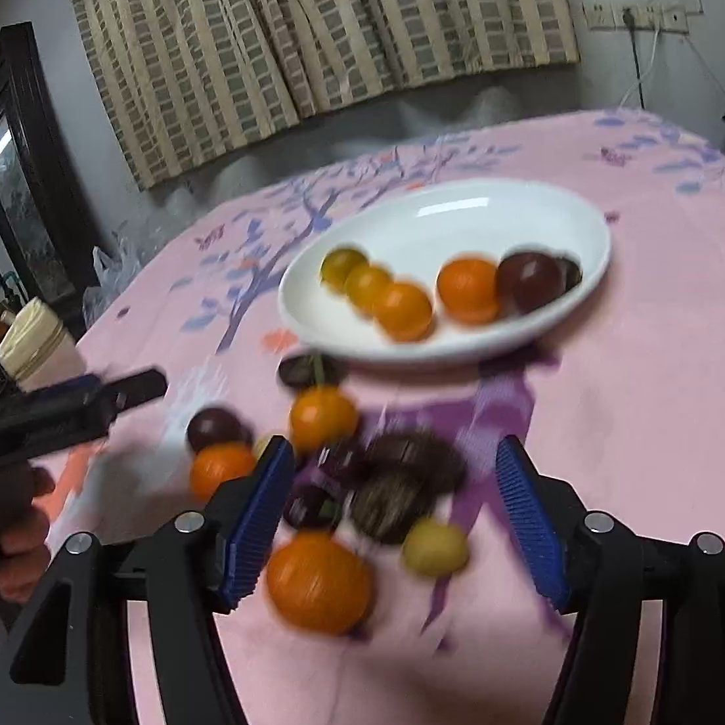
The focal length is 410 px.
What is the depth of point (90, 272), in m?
1.287
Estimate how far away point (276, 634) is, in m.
0.138
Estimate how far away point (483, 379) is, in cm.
22.6
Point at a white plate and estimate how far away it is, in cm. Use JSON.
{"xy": [414, 232], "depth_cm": 38.3}
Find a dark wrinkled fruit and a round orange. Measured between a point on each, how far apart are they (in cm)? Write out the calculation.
Dark wrinkled fruit: at (392, 502), depth: about 16.2 cm
Round orange: at (402, 309), depth: about 23.9 cm
Difference across the image: about 8.7 cm
Depth difference = 23.9 - 16.2 = 7.7 cm
Distance = sqrt(difference across the image^2 + depth difference^2) = sqrt(8.7^2 + 7.7^2) = 11.6 cm
